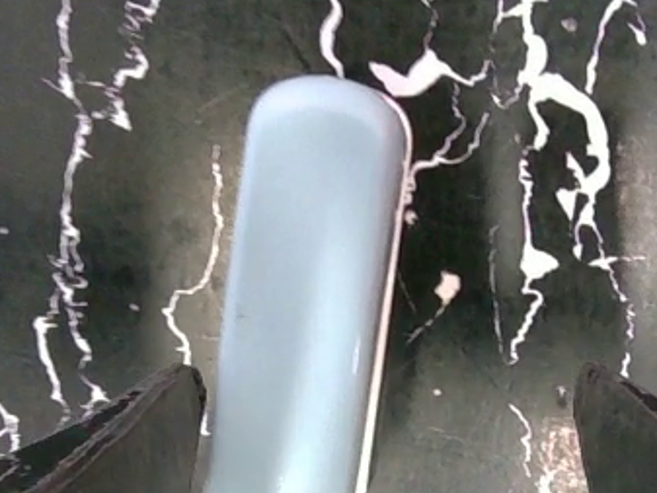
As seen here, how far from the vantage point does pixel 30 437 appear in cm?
20.2

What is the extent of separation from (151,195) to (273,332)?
0.06 m

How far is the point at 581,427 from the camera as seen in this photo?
14.0 cm

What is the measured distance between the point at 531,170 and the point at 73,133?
0.344 ft

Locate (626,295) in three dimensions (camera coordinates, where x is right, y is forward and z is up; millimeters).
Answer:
(68, 168, -11)

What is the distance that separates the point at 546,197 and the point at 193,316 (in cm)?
8.8

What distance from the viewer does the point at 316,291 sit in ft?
0.44

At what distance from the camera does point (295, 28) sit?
16.9 centimetres

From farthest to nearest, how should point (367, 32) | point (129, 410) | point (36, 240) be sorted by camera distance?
1. point (36, 240)
2. point (367, 32)
3. point (129, 410)

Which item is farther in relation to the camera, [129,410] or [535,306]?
[535,306]

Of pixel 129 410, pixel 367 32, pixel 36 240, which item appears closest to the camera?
pixel 129 410

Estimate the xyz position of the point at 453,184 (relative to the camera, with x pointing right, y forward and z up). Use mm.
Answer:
(28, 170, 14)

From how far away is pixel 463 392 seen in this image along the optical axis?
0.18 metres

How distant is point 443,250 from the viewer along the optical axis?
174mm

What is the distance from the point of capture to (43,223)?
189mm

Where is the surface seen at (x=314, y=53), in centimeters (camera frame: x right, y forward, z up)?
(-0.3, 17.0, 4.2)

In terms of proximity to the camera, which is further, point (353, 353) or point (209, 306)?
point (209, 306)

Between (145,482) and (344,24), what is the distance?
0.10 meters

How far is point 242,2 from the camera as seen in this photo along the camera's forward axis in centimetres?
17.0

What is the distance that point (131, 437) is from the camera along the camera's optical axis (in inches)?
4.37

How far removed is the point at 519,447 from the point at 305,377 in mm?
72

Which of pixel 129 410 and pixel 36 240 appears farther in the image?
pixel 36 240

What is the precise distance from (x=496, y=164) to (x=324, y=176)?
5.1 centimetres
